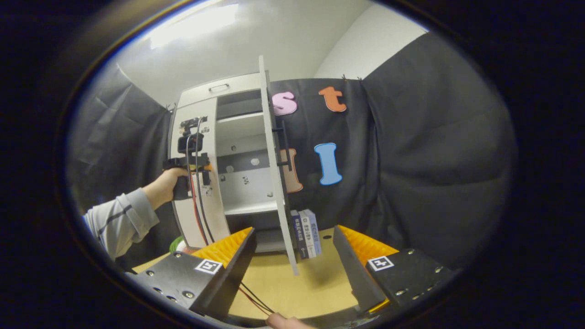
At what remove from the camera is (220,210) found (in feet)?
1.481

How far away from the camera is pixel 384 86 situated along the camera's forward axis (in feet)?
2.331

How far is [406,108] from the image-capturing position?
1.961ft

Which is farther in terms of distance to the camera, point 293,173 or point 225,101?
point 293,173

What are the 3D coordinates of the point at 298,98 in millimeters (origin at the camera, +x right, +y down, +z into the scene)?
(33, -533, 893)

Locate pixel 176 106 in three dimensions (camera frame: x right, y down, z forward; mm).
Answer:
(-515, -308, 435)

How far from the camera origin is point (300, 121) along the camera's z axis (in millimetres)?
871

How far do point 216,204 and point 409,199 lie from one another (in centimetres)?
96.4

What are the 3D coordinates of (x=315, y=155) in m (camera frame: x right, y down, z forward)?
(0.132, -0.088, 0.857)

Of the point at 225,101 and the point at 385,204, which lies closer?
the point at 225,101

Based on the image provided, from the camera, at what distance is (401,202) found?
0.691m

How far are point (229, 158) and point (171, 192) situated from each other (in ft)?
1.698

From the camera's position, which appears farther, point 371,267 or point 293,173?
point 293,173

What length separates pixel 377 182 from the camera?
0.849m

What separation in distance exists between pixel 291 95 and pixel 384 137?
0.700 metres

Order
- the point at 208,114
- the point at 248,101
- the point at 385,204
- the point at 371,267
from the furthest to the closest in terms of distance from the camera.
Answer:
1. the point at 385,204
2. the point at 248,101
3. the point at 208,114
4. the point at 371,267

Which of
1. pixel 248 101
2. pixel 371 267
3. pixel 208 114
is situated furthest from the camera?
pixel 248 101

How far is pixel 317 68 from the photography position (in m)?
1.734

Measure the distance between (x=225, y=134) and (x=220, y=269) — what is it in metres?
0.710

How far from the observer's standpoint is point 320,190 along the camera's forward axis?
0.849 meters

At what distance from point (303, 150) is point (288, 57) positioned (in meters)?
1.669

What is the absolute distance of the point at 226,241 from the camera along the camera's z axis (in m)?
0.110

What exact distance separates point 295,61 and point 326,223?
2202 millimetres
